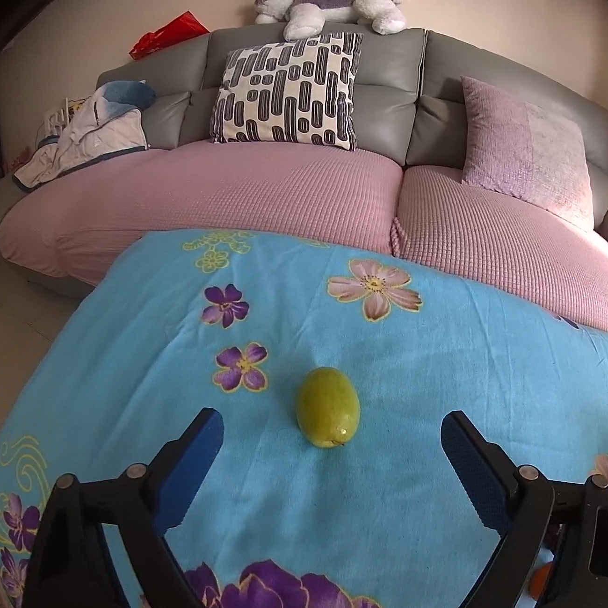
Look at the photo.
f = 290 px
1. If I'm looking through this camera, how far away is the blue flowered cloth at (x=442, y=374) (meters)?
~0.209 meters
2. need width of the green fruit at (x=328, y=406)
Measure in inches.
~1.5 inches
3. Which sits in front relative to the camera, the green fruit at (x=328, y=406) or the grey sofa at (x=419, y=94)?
the green fruit
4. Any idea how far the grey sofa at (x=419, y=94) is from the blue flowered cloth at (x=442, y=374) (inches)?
~34.6 inches
